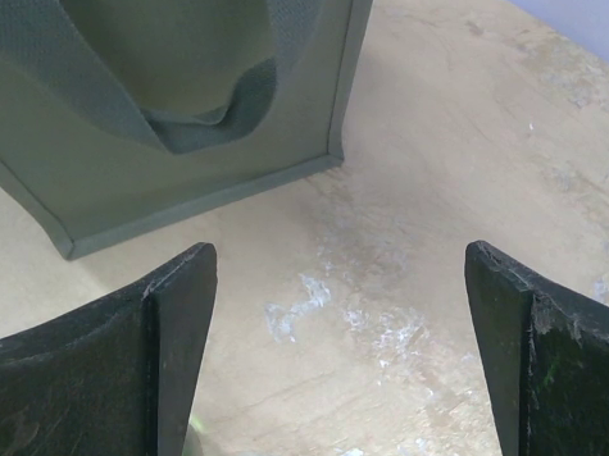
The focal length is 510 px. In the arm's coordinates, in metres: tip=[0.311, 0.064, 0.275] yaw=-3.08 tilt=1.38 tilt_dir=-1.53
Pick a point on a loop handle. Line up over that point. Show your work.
Loop handle: pixel (183, 37)
Going straight down, the gripper lands at: (301, 379)
Error right in the picture ≈ -0.073 m
Error up in the picture ≈ 0.133 m
Picture right, in the arm's axes = (cos(yaw), sin(yaw)) = (cos(-3.08), sin(-3.08)) = (-0.998, -0.062)
Picture up, in the arm's axes = (-sin(yaw), cos(yaw)) = (0.062, -0.998)
Move = error right * picture right + error up * picture up = -0.073 * (-0.998, -0.062) + 0.133 * (0.062, -0.998) = (0.081, -0.128) m
New position = tip + move = (0.311, 0.064) + (0.081, -0.128) = (0.392, -0.064) m
Distance to move = sqrt(0.081^2 + (-0.128)^2) = 0.151 m
Lined up before moving (within 0.02 m)? 0.151 >= 0.02, so no
